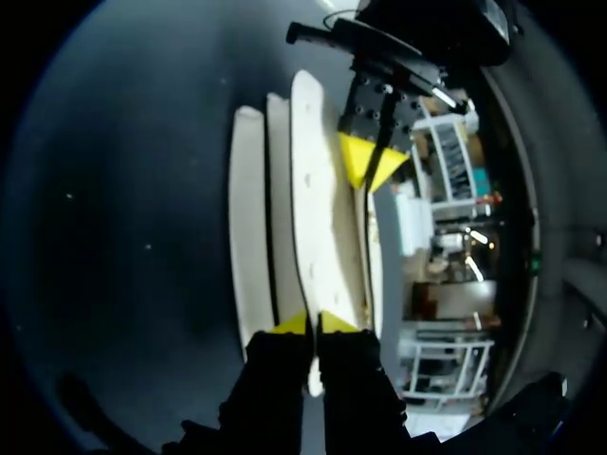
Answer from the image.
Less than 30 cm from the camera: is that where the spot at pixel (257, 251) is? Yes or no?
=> Yes.
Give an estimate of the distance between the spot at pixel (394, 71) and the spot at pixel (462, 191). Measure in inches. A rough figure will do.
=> 108 in.
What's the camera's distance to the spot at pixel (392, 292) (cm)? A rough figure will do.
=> 41 cm.
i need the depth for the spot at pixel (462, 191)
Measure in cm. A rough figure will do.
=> 204 cm.
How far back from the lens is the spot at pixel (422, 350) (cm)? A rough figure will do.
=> 261 cm.
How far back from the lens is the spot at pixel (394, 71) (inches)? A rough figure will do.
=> 4 in.
